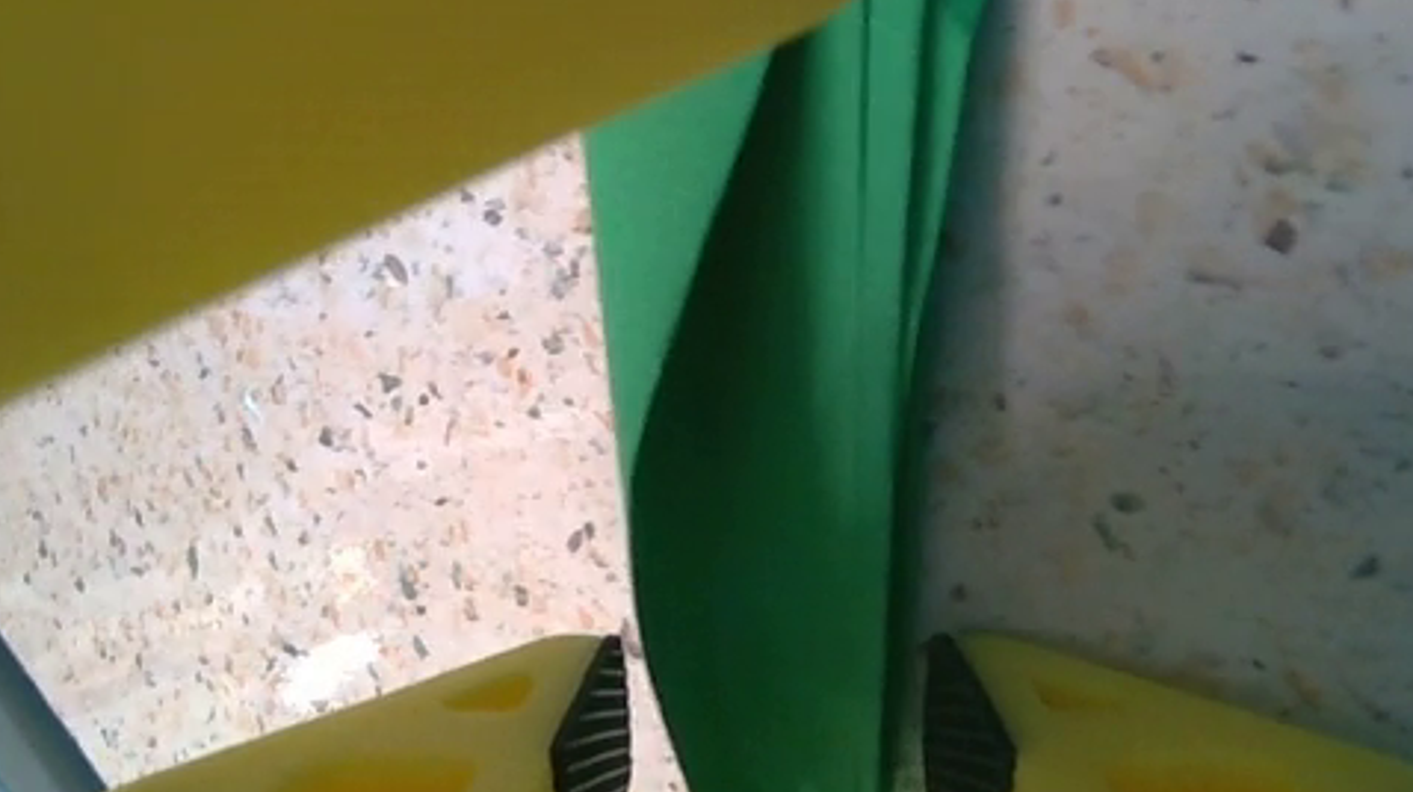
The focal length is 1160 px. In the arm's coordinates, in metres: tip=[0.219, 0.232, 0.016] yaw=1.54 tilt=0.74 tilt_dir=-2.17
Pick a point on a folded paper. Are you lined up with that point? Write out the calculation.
Folded paper: pixel (773, 432)
Spot straight below the gripper: (813, 671)
Offset right in the image ≈ -0.003 m
Offset up in the image ≈ 0.021 m
Image right, in the arm's axes = (cos(yaw), sin(yaw)) = (cos(1.54), sin(1.54)) = (0.031, 1.000)
Image up, in the arm's axes = (-sin(yaw), cos(yaw)) = (-1.000, 0.031)
Move = offset right · image right + offset up · image up = -0.003 · (0.031, 1.000) + 0.021 · (-1.000, 0.031) = (-0.021, -0.002) m
New position = tip + move = (0.219, 0.232) + (-0.021, -0.002) = (0.198, 0.230) m
Distance to move = √((-0.021)² + (-0.002)²) = 0.021 m
Lined up (within 0.02 m)? 0.021 ≥ 0.02, so no
